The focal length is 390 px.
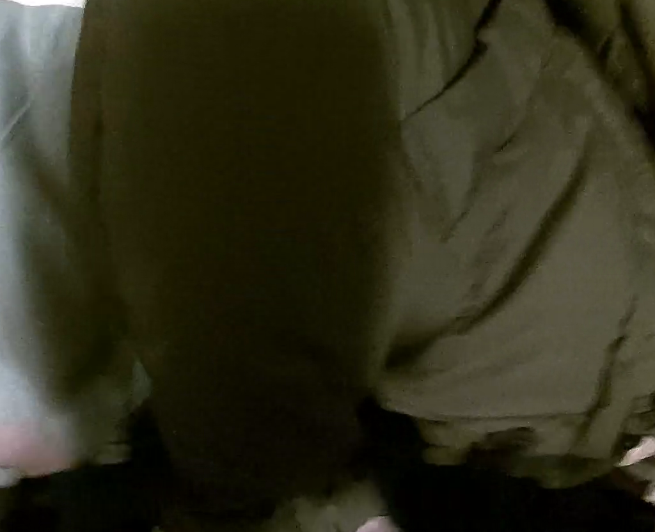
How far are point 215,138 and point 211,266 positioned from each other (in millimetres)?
26

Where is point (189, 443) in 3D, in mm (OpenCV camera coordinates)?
(-32, 43, 84)

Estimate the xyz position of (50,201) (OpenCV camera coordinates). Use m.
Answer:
(-0.064, -0.016, 0.075)

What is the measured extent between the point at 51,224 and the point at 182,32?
0.175ft

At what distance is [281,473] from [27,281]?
80 mm

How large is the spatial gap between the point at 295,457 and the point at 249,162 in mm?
70

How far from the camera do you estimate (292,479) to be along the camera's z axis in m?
0.090

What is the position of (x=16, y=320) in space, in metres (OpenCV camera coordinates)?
(-0.078, 0.013, 0.076)

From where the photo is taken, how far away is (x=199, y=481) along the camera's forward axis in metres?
0.086

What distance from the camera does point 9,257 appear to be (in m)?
0.073

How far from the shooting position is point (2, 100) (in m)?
0.066

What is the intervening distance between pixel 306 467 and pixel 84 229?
0.080 m

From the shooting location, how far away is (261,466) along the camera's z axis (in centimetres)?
8.8

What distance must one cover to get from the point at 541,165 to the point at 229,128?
115mm

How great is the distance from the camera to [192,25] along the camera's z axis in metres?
0.068

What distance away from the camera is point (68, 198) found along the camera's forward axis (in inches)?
2.99

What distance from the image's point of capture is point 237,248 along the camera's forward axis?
0.077 metres

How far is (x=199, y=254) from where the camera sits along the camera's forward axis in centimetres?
7.5
